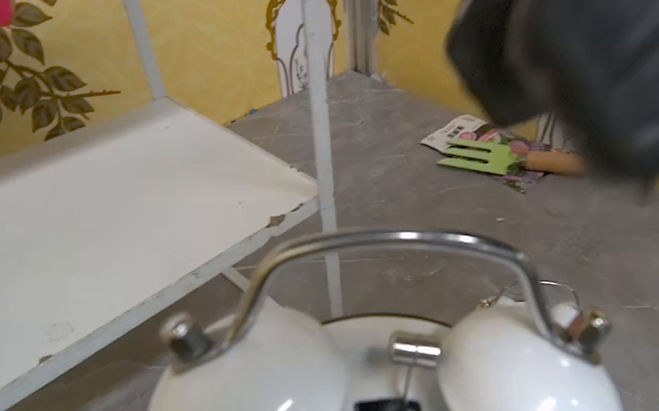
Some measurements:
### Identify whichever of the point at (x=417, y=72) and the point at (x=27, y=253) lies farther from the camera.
point at (x=417, y=72)

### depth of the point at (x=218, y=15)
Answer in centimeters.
76

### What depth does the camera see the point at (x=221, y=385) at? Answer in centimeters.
7

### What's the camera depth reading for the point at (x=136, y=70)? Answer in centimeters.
70

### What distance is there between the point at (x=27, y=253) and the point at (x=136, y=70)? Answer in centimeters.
46

